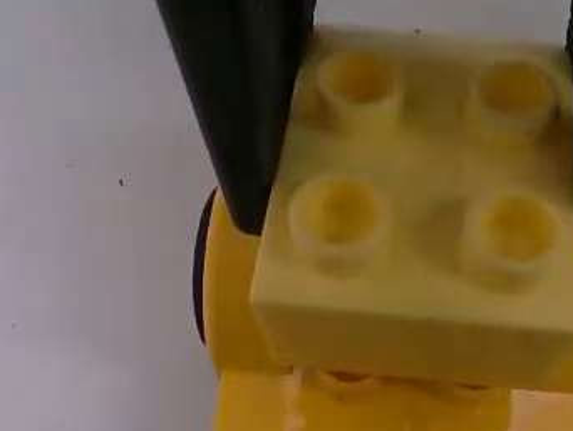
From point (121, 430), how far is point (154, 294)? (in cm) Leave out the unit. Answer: 2.3
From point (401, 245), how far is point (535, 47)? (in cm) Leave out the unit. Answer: 3.0
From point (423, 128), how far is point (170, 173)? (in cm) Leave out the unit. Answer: 6.5
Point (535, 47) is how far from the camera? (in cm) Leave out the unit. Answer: 7.5
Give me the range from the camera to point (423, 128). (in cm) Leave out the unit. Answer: 7.3
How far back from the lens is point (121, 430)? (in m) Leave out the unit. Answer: 0.106
